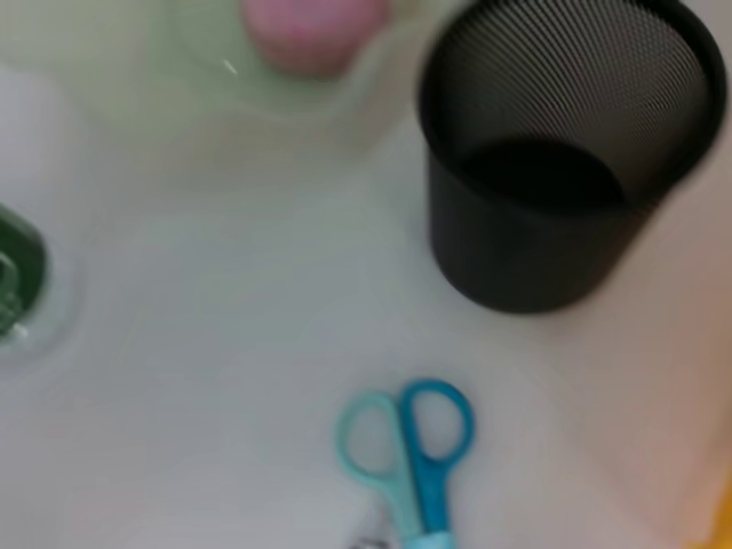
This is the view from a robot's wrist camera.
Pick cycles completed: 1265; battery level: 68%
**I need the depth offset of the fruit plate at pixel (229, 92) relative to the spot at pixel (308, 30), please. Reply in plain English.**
Subtracting the depth of the spot at pixel (308, 30) from that of the fruit plate at pixel (229, 92) gives 4.3 cm.

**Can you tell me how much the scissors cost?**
I can't tell what the scissors cost from what I see.

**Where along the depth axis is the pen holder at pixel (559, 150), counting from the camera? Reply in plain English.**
The distance between the lens and the pen holder at pixel (559, 150) is 28.7 cm.

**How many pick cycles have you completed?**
I have completed 1265 pick cycles.

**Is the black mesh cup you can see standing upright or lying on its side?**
Standing upright

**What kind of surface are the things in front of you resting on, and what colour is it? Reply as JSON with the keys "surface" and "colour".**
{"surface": "tabletop", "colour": "whitish grey"}

